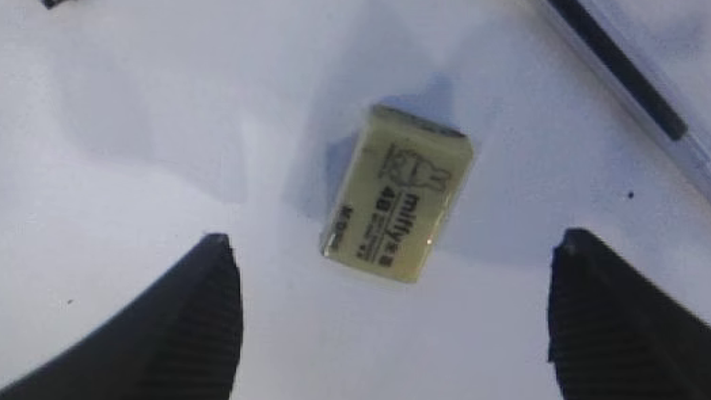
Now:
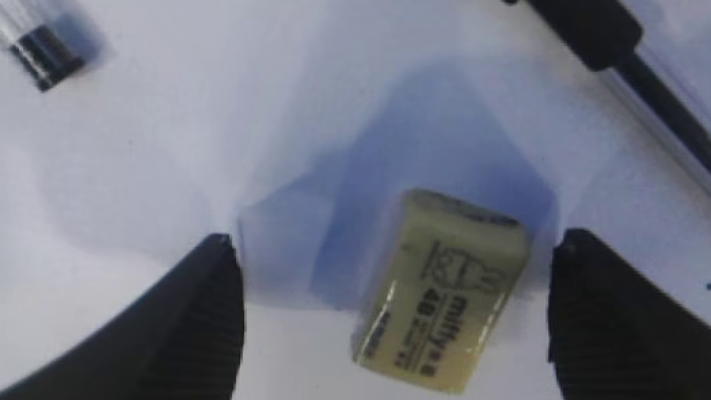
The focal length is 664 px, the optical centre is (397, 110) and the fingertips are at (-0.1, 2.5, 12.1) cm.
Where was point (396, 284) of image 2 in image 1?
[358, 182]
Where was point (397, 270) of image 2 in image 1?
[358, 170]
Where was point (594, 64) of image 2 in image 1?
out of view
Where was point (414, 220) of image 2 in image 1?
[373, 126]
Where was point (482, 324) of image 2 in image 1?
[433, 219]
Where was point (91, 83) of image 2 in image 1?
[92, 4]
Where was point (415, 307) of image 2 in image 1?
[374, 203]
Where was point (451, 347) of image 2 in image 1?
[405, 240]
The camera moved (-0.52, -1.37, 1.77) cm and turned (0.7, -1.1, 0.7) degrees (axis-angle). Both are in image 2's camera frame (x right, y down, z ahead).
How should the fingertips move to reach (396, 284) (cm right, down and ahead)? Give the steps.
Match in image 1: (358, 182)
Lens distortion: small
Without the rotation = (358, 182) rotated by (-0.7, 1.1, -0.7) degrees = (372, 191)
Disparity in y = 191 - 284 = -93 px
Pixels from centre = 191 - 110 = 81 px
Depth = (focal length * move down - pixels from centre * move ahead) / disparity = (664 * (-1.37) - 81 * 1.77) / (-93) = (-909.68 - 143.37) / (-93) = -1053.05 / (-93) = 11.3 cm
Right of the camera = (x - centre x) * depth / focal length = (396 - 397) * 11.3 / 664 = 0.0 cm
Down from the camera = (y - centre y) * depth / focal length = (284 - 110) * 11.3 / 664 = 3.0 cm
Offset = (right, down, depth) - fingertips = (0.0, 3.0, 11.3) - (-0.1, 2.5, 12.1) = (0.1, 0.5, -0.8) cm
If I closed now, would that point be between the fingertips? yes
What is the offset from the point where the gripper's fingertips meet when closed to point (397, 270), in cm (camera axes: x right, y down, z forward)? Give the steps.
Match in image 1: (358, 170)
Lens distortion: small
Without the rotation = (358, 170) rotated by (-0.7, 1.1, -0.7) degrees = (372, 179)
Disparity in y = 179 - 270 = -91 px
Pixels from centre = 179 - 110 = 69 px
Depth = (focal length * move down - pixels from centre * move ahead) / disparity = (664 * (-1.37) - 69 * 1.77) / (-91) = (-909.68 - 122.13) / (-91) = -1031.81 / (-91) = 11.3 cm
Right of the camera = (x - centre x) * depth / focal length = (397 - 397) * 11.3 / 664 = 0.0 cm
Down from the camera = (y - centre y) * depth / focal length = (270 - 110) * 11.3 / 664 = 2.7 cm
Offset = (right, down, depth) - fingertips = (0.0, 2.7, 11.3) - (-0.1, 2.5, 12.1) = (0.1, 0.2, -0.8) cm
If I closed now, would that point be between the fingertips? yes
